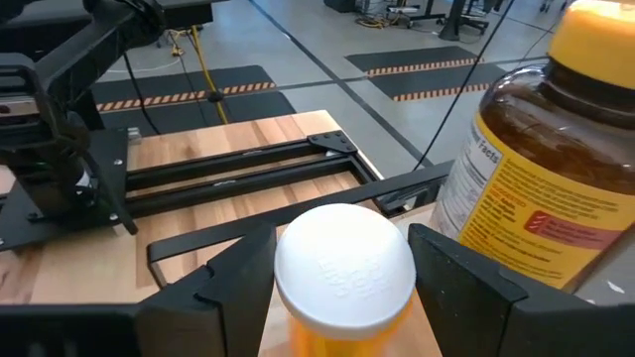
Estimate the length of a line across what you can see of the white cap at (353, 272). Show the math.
Real size ≈ 4.3 cm
Edge pixels: (275, 272), (415, 272)
Size in pixels = 415 - 275 = 140 px
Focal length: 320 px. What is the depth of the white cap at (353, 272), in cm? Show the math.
Depth = focal length × real size / size in pixels = 320 × 4.3 / 140 = 9.8 cm
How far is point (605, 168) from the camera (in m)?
0.097
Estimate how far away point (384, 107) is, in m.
2.537
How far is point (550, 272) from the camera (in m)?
0.122
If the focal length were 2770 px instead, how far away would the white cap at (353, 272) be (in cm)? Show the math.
Depth = focal length × real size / size in pixels = 2770 × 4.3 / 140 = 85.1 cm
